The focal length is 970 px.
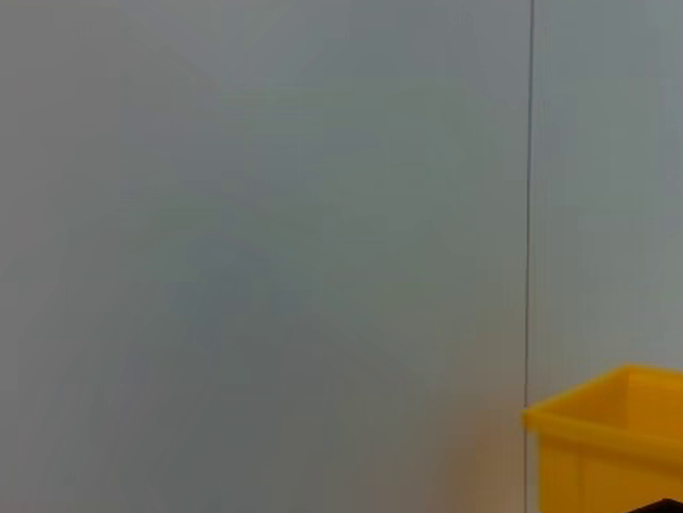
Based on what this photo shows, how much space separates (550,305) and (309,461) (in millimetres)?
231

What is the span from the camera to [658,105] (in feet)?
2.465

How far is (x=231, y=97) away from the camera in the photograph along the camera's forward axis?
1.533ft

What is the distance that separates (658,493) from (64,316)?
31.6cm

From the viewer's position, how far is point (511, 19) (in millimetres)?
614

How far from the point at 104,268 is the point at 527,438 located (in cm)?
35.8

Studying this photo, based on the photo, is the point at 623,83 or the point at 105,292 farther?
the point at 623,83

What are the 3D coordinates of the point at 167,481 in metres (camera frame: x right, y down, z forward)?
(-0.083, 0.108, 0.465)

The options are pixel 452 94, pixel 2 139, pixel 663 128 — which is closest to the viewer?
pixel 2 139

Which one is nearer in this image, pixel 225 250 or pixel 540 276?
pixel 225 250

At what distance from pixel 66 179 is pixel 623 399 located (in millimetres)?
402

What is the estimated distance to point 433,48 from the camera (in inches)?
22.26

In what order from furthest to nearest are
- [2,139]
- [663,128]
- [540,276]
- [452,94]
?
[663,128], [540,276], [452,94], [2,139]

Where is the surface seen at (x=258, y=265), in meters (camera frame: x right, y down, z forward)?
(-0.042, 0.004, 0.490)

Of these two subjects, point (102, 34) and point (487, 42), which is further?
point (487, 42)

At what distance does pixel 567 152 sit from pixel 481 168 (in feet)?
0.313

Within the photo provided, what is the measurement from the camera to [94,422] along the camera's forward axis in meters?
0.433

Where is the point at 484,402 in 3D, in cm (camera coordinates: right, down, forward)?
(9.3, 9.5, 63.5)

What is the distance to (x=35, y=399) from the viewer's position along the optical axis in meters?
0.412

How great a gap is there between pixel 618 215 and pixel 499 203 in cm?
14.6

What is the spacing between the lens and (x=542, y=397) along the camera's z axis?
2.232 ft

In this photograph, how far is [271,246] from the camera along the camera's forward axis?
19.46 inches

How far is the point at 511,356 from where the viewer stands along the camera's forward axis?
651 mm
